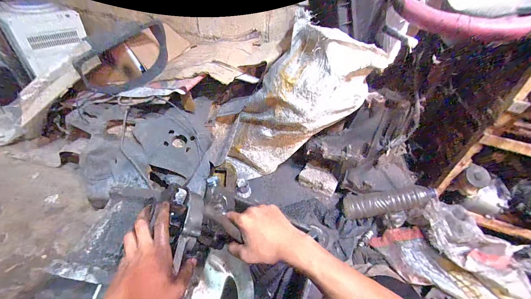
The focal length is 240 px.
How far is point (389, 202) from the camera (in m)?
0.870
